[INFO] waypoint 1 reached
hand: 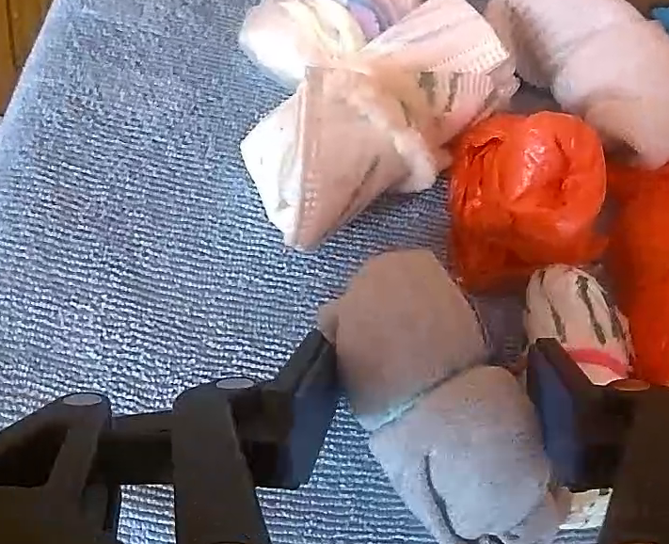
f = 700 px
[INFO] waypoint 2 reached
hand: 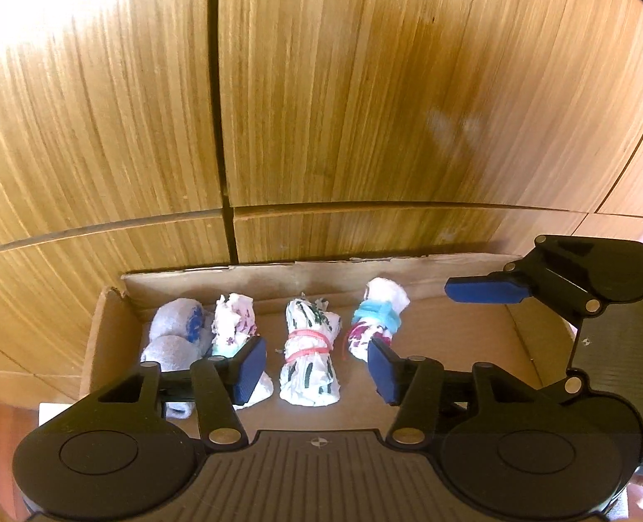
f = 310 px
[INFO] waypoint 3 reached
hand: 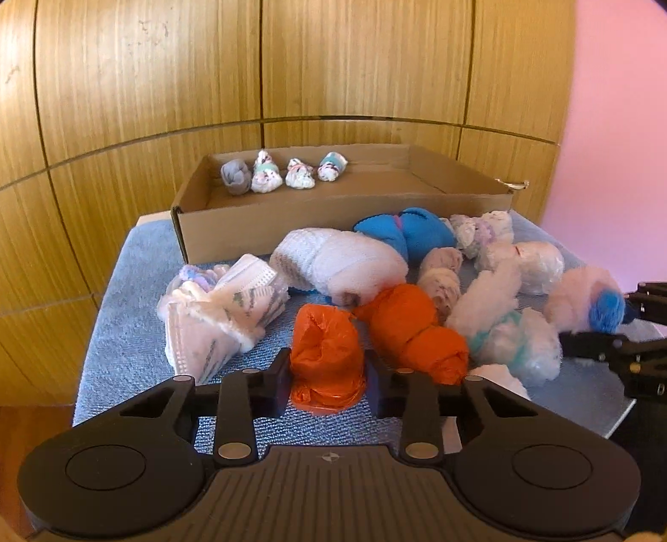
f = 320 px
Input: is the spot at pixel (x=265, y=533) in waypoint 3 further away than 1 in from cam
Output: Yes.
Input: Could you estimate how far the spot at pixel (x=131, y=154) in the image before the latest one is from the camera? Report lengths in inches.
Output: 5.3 in.
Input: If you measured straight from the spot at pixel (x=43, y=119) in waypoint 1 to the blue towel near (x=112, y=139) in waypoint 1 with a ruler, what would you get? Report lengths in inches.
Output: 0.9 in.
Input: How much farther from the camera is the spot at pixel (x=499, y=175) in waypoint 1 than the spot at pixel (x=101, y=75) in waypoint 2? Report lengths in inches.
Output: 3.1 in.
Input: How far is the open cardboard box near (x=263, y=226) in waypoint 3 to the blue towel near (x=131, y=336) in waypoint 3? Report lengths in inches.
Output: 5.3 in.
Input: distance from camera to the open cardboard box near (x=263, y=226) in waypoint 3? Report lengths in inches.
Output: 9.8 in.
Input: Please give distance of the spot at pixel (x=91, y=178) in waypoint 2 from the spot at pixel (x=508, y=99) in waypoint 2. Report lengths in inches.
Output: 10.4 in.
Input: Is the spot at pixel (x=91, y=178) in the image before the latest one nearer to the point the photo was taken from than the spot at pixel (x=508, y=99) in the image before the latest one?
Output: Yes.
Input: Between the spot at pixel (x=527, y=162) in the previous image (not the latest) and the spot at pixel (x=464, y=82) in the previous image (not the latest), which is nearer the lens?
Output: The spot at pixel (x=464, y=82) in the previous image (not the latest).
